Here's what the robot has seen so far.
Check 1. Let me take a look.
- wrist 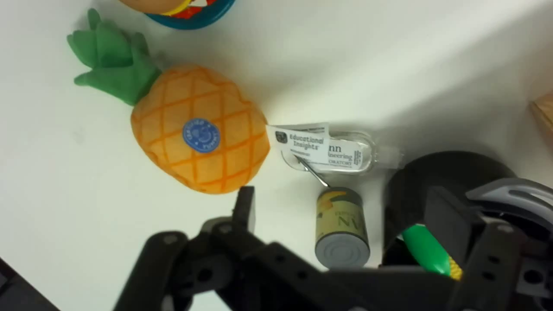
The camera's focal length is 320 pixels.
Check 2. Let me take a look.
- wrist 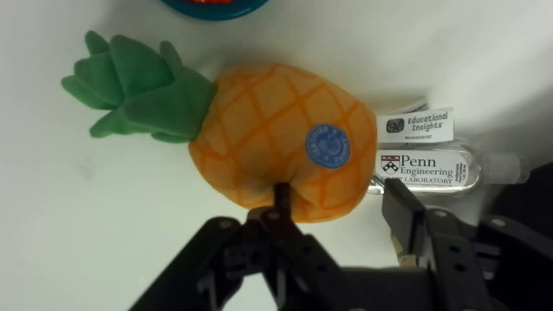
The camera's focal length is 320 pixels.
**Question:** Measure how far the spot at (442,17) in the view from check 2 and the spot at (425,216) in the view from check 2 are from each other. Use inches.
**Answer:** 4.6

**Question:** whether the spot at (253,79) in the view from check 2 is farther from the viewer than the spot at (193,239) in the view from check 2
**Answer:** Yes.

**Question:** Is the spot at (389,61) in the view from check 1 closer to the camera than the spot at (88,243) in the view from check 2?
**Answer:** Yes.

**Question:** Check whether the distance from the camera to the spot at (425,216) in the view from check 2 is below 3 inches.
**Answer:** No.

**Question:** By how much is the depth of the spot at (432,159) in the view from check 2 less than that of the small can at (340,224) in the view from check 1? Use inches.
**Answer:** 2.4

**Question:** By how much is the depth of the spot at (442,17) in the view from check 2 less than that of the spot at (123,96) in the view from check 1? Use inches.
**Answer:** 2.1

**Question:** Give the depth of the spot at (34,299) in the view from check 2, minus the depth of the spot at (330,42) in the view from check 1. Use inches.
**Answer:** 4.1

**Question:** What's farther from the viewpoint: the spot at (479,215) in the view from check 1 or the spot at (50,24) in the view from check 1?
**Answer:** spot at (50,24) in the view from check 1

